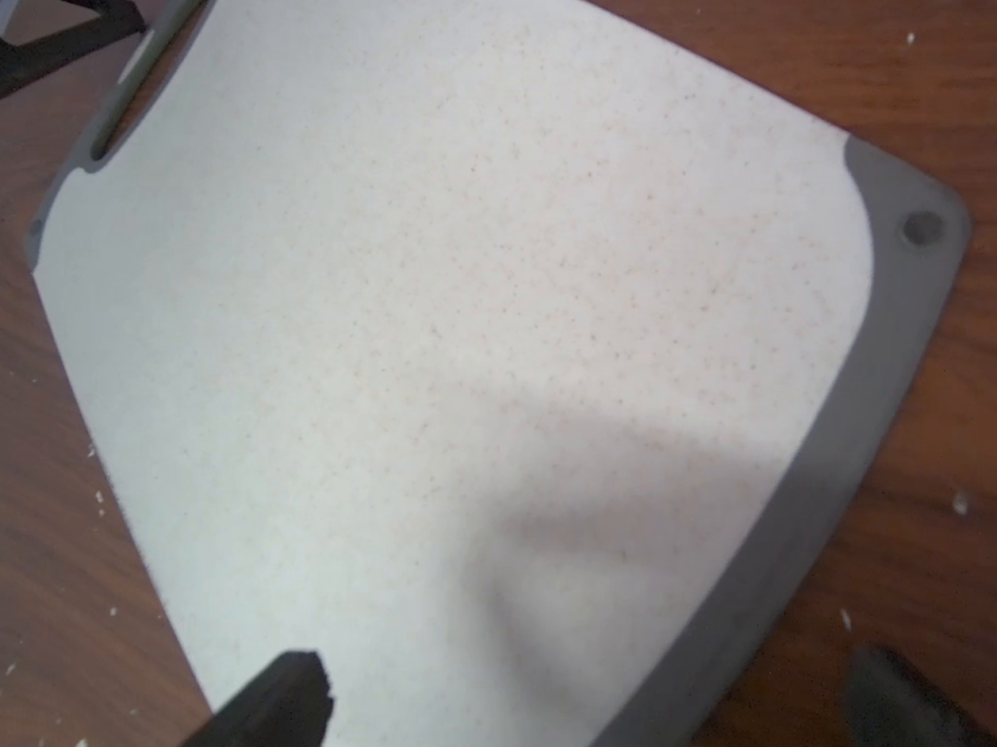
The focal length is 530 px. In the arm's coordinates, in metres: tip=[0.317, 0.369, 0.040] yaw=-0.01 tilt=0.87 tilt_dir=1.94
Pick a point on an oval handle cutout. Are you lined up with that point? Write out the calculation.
Oval handle cutout: pixel (162, 63)
Spot straight below the gripper: (609, 645)
Offset right in the image ≈ -0.235 m
Offset up in the image ≈ 0.238 m
Image right, in the arm's axes = (cos(yaw), sin(yaw)) = (cos(-0.01), sin(-0.01)) = (1.000, -0.010)
Image up, in the arm's axes = (-sin(yaw), cos(yaw)) = (0.010, 1.000)
Move = offset right · image right + offset up · image up = -0.235 · (1.000, -0.010) + 0.238 · (0.010, 1.000) = (-0.233, 0.240) m
Goal = tip + move = (0.317, 0.369) + (-0.233, 0.240) = (0.084, 0.609) m
Distance to move = √((-0.233)² + 0.240²) = 0.334 m
Lined up (within 0.02 m)? 0.334 ≥ 0.02, so no
